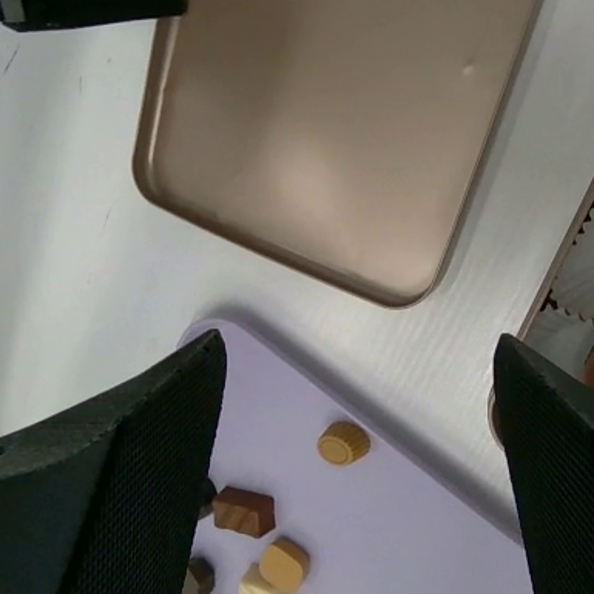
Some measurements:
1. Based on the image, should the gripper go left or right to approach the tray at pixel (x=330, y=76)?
Left.
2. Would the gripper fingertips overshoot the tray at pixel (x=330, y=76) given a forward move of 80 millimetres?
No.
